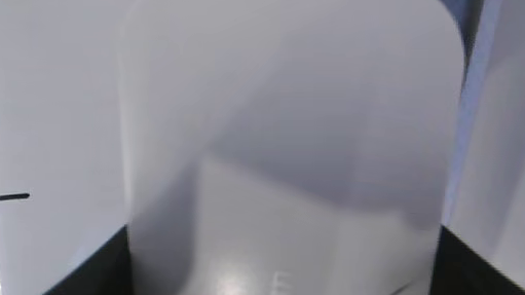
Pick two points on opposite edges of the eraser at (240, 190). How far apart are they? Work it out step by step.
True span: about 6.0 cm
Edge pixels: (127, 190), (444, 190)
Span in pixels = 444 - 127 = 317 px
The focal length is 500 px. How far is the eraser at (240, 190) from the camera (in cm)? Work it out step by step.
Depth = focal length * true span / span in pixels = 500 * 6.0 / 317 = 9.5 cm
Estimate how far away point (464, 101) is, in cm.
13.9
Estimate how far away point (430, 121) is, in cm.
9.2
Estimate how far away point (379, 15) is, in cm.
8.6
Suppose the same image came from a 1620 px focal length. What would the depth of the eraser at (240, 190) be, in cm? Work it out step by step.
Depth = focal length * true span / span in pixels = 1620 * 6.0 / 317 = 30.7 cm
